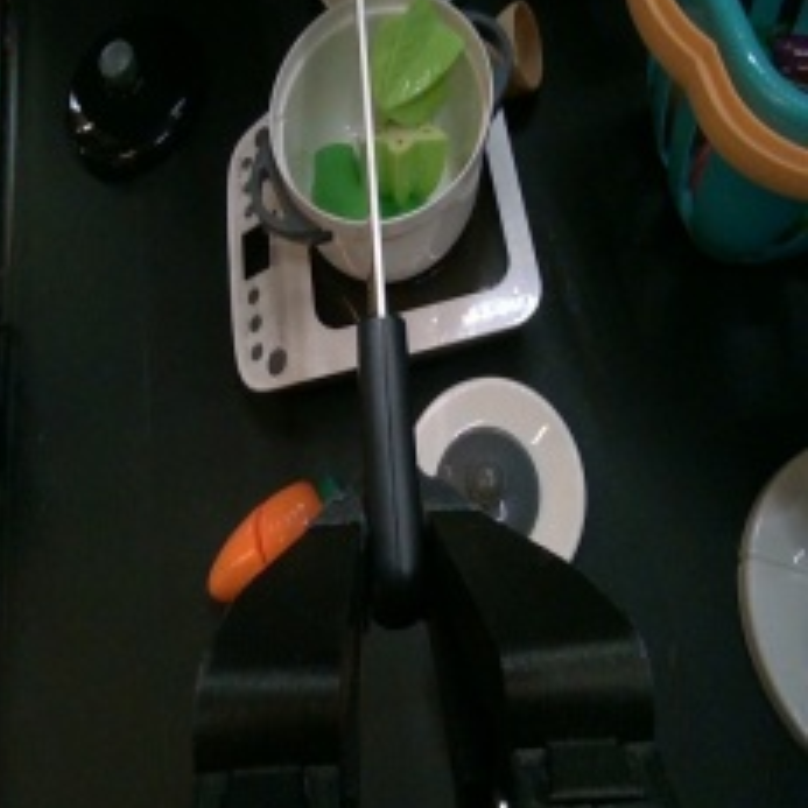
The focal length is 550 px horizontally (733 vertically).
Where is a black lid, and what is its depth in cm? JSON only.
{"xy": [124, 113], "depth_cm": 52.5}
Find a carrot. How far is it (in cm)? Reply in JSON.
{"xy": [271, 540], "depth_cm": 35.2}
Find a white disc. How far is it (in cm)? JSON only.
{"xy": [498, 449], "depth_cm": 36.7}
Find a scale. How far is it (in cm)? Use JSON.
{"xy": [491, 295], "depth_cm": 37.2}
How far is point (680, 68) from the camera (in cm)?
28.4
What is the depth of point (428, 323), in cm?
37.4
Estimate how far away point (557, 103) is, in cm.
45.1
